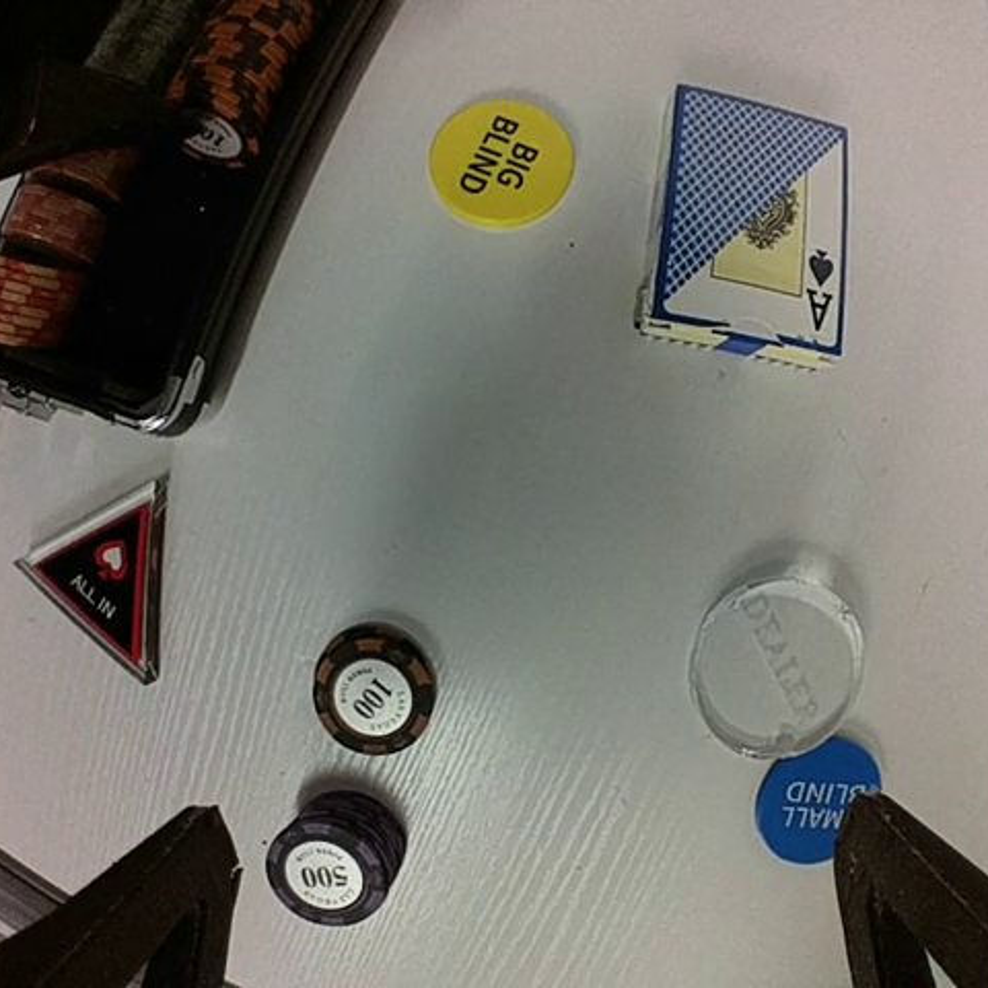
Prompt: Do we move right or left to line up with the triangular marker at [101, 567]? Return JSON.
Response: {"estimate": "left"}

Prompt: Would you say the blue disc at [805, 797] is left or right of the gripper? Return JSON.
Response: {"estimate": "right"}

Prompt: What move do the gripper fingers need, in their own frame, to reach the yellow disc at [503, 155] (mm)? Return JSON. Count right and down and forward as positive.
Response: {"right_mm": -9, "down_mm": -93, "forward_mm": 194}

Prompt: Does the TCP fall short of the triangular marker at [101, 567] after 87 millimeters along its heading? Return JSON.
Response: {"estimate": true}

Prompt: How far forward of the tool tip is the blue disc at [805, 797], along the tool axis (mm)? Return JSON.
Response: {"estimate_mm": 93}

